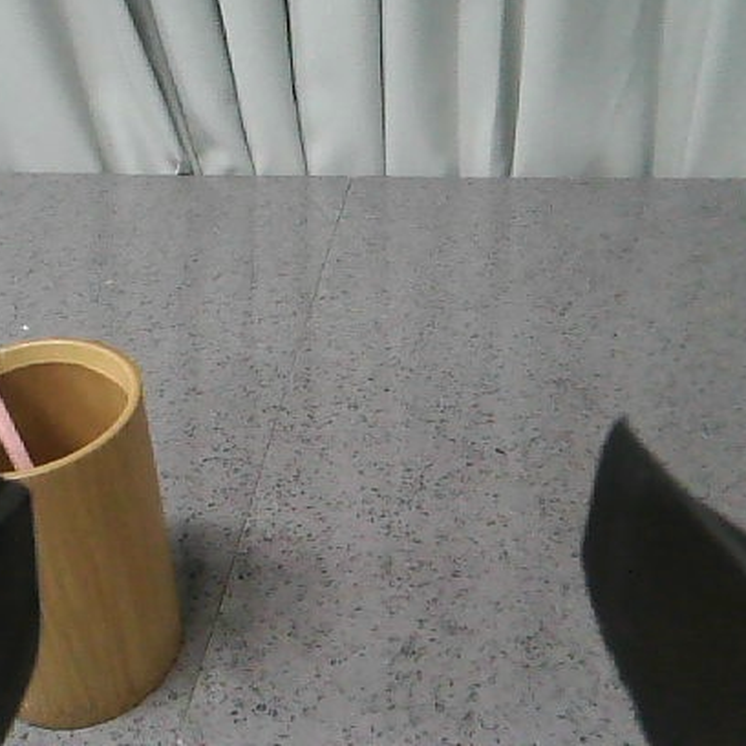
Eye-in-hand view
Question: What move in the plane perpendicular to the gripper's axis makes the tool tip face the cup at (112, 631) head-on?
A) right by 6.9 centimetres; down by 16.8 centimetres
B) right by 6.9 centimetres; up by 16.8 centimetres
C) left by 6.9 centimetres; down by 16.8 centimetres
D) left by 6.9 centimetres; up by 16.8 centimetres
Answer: C) left by 6.9 centimetres; down by 16.8 centimetres

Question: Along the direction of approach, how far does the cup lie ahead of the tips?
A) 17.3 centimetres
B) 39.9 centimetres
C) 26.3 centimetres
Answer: A) 17.3 centimetres

